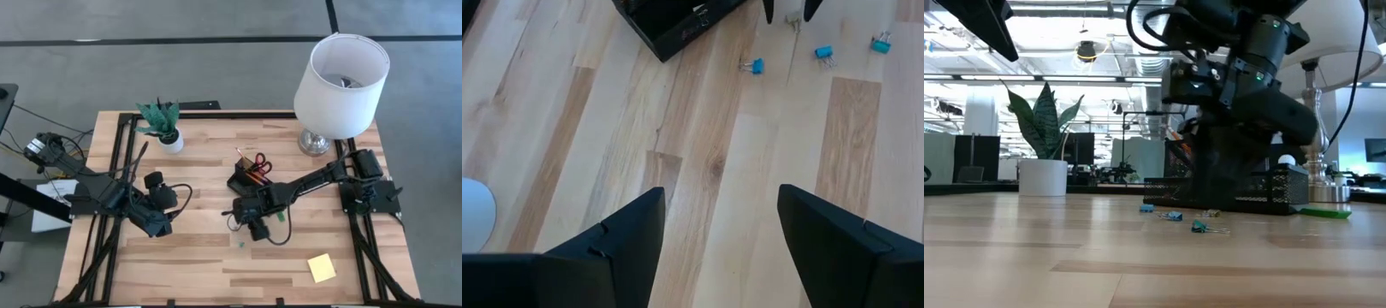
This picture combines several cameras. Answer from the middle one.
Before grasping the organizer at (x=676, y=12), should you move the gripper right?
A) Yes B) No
B
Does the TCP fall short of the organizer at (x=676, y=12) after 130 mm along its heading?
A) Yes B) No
A
